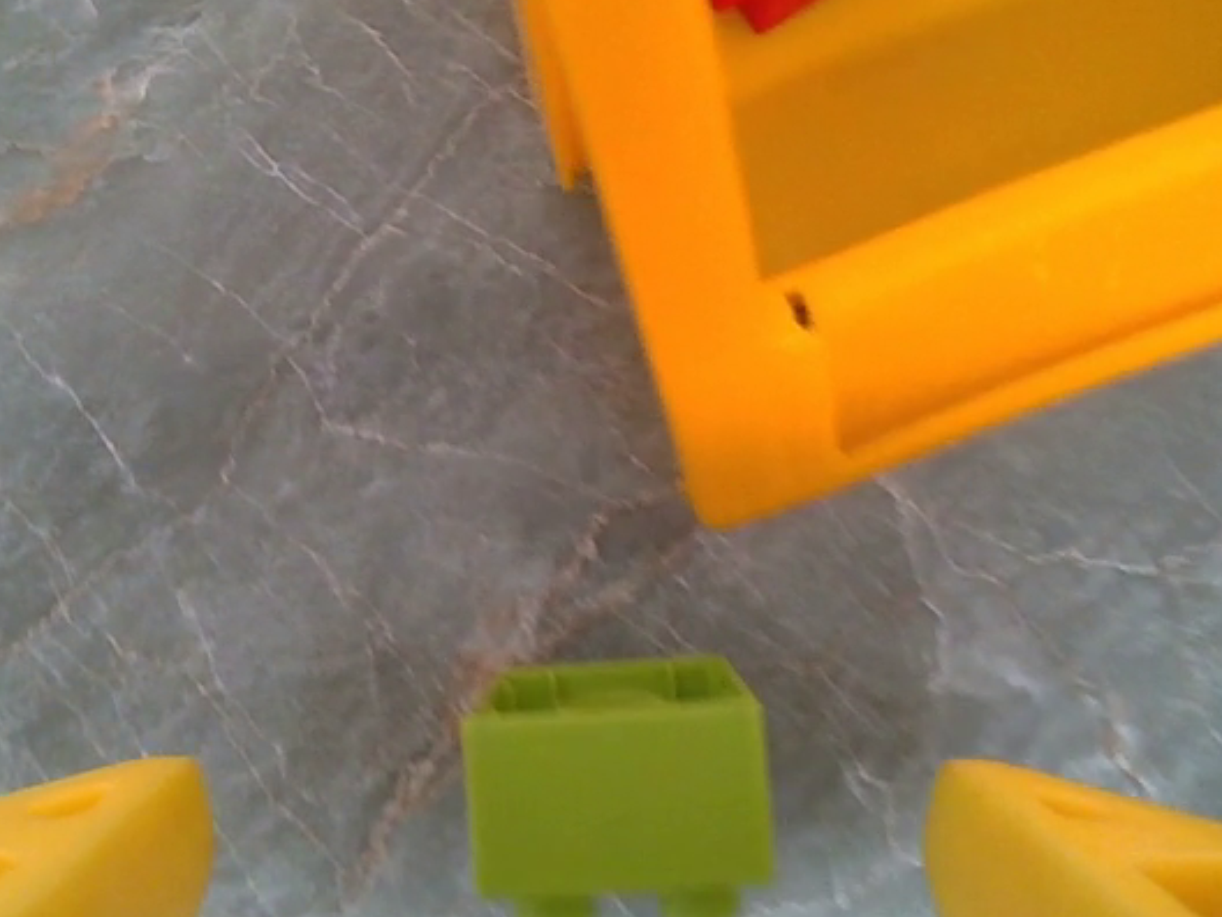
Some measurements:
Not the length, the width: how wide is the lime green lego?
Maybe 0.031 meters.

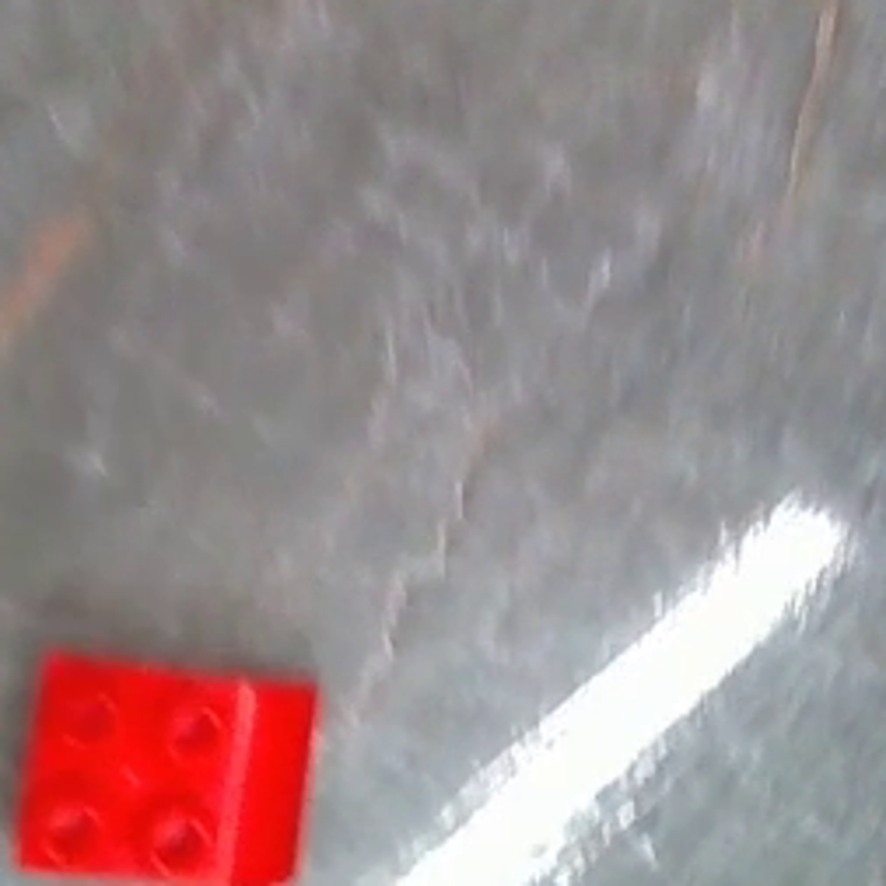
Not the length, the width: how wide is the red brick?
Maybe 0.031 meters.

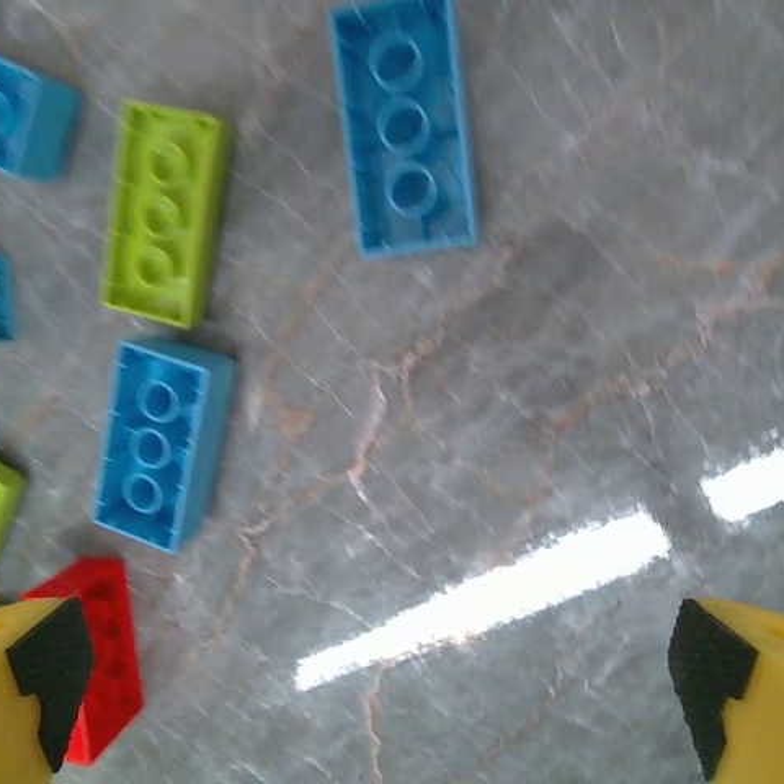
Not the length, the width: how wide is the lime brick at pixel <165, 214>?
Maybe 0.033 meters.

